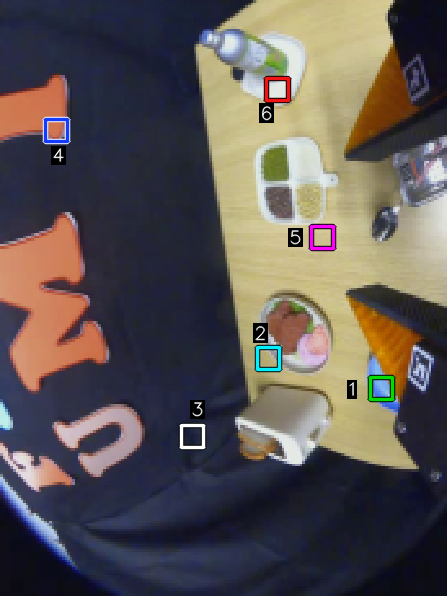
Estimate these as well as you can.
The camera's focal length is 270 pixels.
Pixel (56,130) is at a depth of 34.7 cm.
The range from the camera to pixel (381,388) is 44.0 cm.
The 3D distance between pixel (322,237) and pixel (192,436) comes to 85.6 cm.
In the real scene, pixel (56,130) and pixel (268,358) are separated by 76.5 cm, point to point.
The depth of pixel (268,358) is 71.4 cm.
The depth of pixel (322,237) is 44.3 cm.
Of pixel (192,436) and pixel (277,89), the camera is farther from pixel (192,436).
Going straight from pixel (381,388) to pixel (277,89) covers 61.9 cm.
